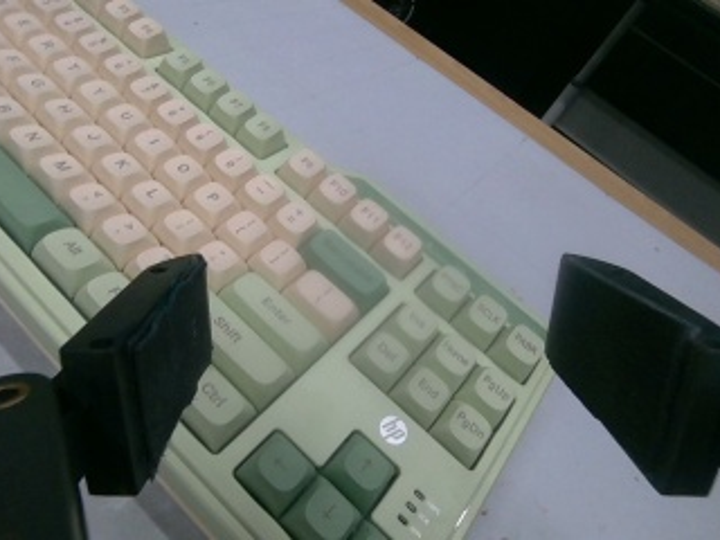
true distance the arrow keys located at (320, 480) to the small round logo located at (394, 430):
33 mm
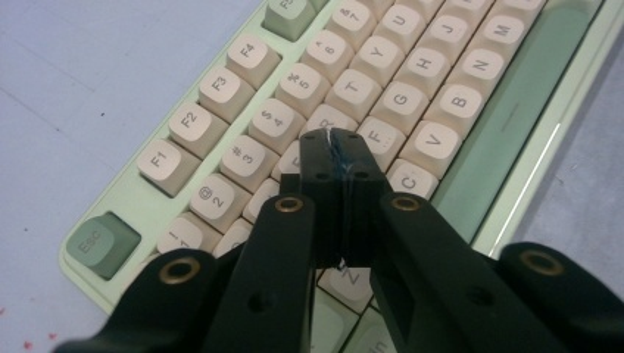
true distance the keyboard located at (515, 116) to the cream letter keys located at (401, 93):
42 mm
